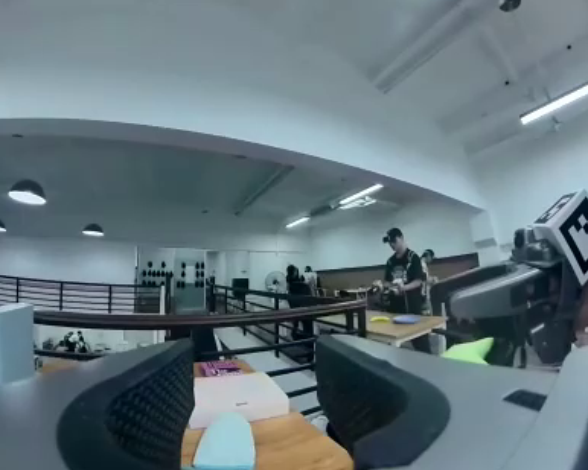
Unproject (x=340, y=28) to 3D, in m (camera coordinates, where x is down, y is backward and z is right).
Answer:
(-2.239, -2.013, 0.599)

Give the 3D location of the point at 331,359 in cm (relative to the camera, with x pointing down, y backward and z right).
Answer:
(5.1, -8.8, 1.6)

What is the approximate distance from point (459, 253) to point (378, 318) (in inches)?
130.10

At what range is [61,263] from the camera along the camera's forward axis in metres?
4.193

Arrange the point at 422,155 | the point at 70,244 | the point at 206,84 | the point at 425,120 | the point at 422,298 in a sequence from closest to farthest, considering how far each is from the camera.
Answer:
the point at 206,84 → the point at 422,298 → the point at 422,155 → the point at 425,120 → the point at 70,244

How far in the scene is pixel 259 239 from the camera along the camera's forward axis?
663.5 cm

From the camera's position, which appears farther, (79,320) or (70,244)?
(70,244)

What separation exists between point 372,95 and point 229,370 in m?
3.122

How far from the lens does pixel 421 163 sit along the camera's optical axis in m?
2.758

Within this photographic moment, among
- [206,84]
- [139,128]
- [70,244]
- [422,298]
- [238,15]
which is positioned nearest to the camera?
[139,128]

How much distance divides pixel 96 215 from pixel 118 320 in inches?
223.20

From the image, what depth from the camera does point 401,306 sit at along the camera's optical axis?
252.8 centimetres

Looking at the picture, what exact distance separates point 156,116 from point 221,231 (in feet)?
17.273

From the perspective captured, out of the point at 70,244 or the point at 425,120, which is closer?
the point at 425,120

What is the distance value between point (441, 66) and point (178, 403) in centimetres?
363.0

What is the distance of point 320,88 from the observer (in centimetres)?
209.9

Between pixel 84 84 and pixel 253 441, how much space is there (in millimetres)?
2062

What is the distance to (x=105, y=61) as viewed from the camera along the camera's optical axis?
1.052 m

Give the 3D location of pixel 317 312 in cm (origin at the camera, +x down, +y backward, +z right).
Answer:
(55.4, -162.2, 17.7)

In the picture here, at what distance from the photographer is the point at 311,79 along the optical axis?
2063 mm

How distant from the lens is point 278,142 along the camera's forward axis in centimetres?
165.6

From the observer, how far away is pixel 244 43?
5.650 ft
